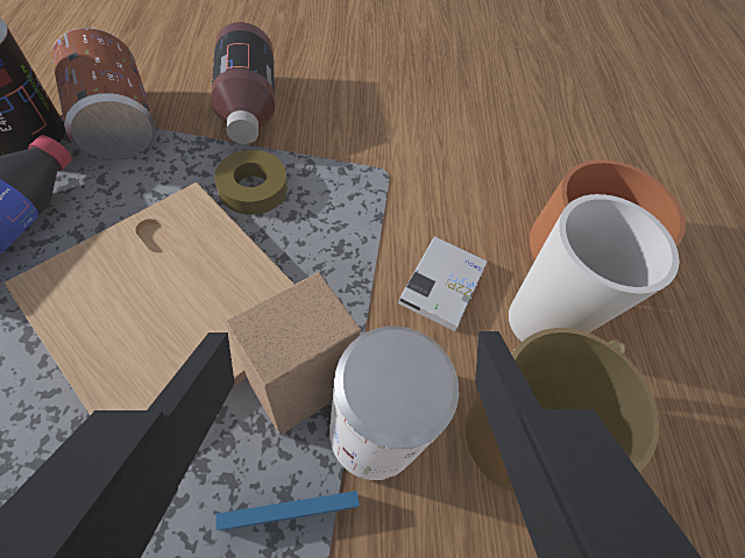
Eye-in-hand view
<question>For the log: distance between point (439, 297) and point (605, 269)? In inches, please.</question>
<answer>5.2 inches.</answer>
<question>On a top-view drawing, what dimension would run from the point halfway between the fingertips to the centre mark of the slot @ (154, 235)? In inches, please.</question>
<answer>9.5 inches.</answer>
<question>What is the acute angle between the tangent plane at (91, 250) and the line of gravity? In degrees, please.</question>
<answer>90°.</answer>
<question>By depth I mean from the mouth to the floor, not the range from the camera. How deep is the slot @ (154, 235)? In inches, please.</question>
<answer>0.3 inches.</answer>
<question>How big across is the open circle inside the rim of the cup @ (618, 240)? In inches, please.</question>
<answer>2.8 inches.</answer>
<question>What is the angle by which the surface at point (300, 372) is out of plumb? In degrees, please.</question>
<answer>1°.</answer>
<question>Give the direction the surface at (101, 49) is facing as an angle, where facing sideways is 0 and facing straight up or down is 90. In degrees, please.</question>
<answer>68°.</answer>
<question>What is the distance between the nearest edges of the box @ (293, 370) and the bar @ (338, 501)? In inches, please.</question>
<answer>1.8 inches.</answer>
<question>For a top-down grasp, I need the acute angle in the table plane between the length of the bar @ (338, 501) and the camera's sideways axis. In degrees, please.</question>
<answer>9°.</answer>
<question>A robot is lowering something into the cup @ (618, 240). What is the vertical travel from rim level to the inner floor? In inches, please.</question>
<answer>4.8 inches.</answer>
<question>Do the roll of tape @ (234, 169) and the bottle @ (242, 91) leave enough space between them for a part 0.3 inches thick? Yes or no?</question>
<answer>Yes.</answer>
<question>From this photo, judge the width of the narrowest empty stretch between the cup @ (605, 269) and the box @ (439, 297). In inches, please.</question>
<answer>1.4 inches.</answer>
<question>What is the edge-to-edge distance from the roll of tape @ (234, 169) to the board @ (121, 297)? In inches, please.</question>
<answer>0.4 inches.</answer>
